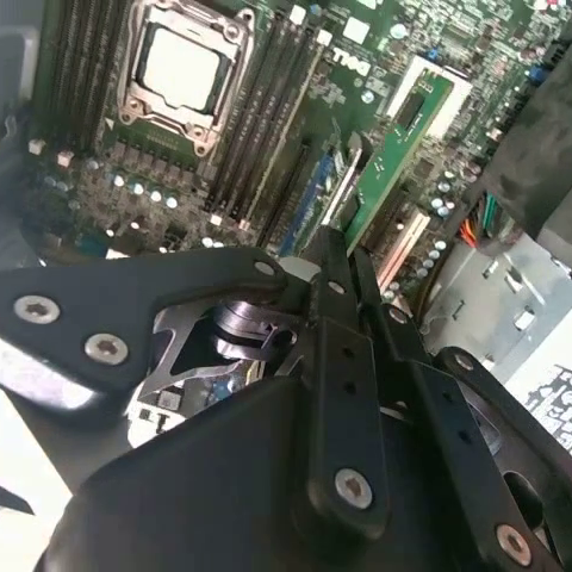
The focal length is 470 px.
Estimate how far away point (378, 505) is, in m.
0.065
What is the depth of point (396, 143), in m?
0.161
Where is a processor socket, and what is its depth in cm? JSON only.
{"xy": [185, 66], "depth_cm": 30.8}
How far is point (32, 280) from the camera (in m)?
0.078
